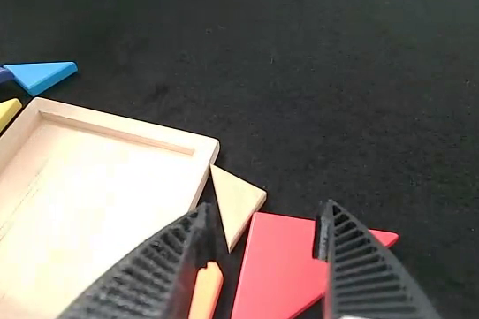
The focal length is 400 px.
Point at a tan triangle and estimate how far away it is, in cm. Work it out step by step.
Location: (235, 204)
Endpoints: (219, 208), (265, 198)
Apparent span = √((265 − 219)² + (208 − 198)²) = 47 px
Actual span ≈ 2.2 cm
Distance from the camera = focal length × actual span ÷ apparent span = 400 × 2.2 ÷ 47 = 18.7 cm
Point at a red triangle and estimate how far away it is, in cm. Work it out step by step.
Location: (284, 273)
Endpoints: (238, 284), (316, 301)
Apparent span = √((316 − 238)² + (301 − 284)²) = 80 px
Actual span ≈ 3.3 cm
Distance from the camera = focal length × actual span ÷ apparent span = 400 × 3.3 ÷ 80 = 16.5 cm
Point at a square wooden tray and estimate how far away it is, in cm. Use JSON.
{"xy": [79, 211], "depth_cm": 19.7}
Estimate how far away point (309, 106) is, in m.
0.23
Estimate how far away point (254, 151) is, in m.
0.21
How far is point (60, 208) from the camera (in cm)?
19.8
